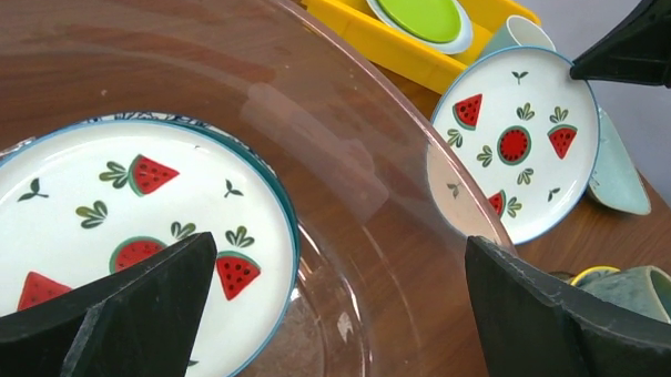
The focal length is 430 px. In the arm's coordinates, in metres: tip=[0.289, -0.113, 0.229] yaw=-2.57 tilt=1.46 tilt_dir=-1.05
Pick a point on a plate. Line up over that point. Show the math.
Plate: at (516, 119)
Spot straight below the gripper: (239, 353)
Offset right in the picture ≈ 0.232 m
Offset up in the picture ≈ 0.233 m
Picture right, in the arm's axes = (cos(yaw), sin(yaw)) = (cos(-2.57), sin(-2.57)) = (-0.841, -0.541)
Picture up, in the arm's axes = (-sin(yaw), cos(yaw)) = (0.541, -0.841)
Move = offset right * picture right + offset up * picture up = 0.232 * (-0.841, -0.541) + 0.233 * (0.541, -0.841) = (-0.069, -0.321) m
Target = tip + move = (0.289, -0.113) + (-0.069, -0.321) = (0.220, -0.434) m
Distance to move = sqrt((-0.069)^2 + (-0.321)^2) = 0.328 m
Already lined up (within 0.02 m)? 0.328 >= 0.02, so no
